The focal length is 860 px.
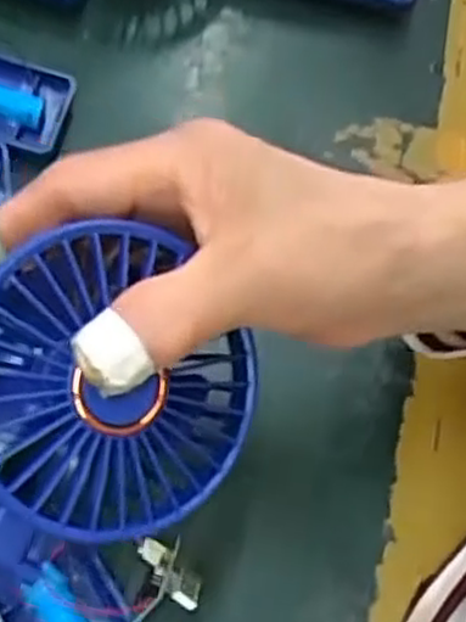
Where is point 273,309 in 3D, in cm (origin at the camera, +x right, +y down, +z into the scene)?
(1.0, 0.0, 22.7)

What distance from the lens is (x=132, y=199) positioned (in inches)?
9.51

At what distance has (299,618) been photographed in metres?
0.325

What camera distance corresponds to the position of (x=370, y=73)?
0.461 metres

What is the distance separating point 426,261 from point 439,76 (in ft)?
0.788

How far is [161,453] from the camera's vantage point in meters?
0.236

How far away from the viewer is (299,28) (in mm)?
460

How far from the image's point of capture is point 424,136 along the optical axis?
16.80 inches

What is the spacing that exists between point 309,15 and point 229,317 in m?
0.282

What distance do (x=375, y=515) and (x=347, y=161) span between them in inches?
6.73

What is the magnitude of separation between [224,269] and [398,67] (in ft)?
0.911

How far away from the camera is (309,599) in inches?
12.94

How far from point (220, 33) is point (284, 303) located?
263mm

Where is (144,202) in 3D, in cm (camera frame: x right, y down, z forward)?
(-2.5, -3.0, 24.2)

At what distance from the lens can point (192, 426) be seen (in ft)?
0.784

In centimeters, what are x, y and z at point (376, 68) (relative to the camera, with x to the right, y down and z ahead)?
(6.9, -11.9, 46.2)

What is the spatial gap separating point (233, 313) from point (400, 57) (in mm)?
282

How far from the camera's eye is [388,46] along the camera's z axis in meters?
0.458
